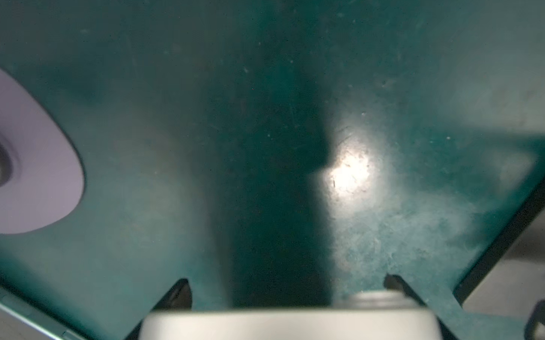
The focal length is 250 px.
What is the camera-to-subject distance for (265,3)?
8.7 centimetres

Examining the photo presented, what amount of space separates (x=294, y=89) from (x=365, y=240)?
93 mm

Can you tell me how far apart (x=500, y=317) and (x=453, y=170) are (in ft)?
0.481

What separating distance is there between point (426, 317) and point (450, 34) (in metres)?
0.093

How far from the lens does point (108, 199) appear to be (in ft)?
0.428

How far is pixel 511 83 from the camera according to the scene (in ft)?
0.332

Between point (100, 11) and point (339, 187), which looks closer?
point (100, 11)

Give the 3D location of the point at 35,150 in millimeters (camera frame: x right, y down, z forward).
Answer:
(-102, -8, 114)

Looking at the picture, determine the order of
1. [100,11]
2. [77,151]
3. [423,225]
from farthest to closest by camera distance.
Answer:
[423,225]
[77,151]
[100,11]

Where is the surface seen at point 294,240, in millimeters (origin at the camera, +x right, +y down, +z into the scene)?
(12, 37, 146)

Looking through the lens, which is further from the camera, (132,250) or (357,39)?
(132,250)

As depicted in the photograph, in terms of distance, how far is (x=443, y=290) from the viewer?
0.563ft

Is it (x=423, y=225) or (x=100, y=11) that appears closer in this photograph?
(x=100, y=11)

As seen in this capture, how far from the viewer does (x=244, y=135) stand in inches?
4.44

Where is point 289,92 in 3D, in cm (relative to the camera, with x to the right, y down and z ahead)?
(0.7, -3.0, 10.3)

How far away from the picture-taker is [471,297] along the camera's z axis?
163 mm

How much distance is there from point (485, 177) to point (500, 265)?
0.059 metres

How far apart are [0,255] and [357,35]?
0.210 meters

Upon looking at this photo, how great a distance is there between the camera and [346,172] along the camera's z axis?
12.3cm

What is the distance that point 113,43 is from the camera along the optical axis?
0.094m

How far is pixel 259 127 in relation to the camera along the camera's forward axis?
111mm

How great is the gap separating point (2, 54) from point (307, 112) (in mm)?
117

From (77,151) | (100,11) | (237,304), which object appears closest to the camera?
(100,11)
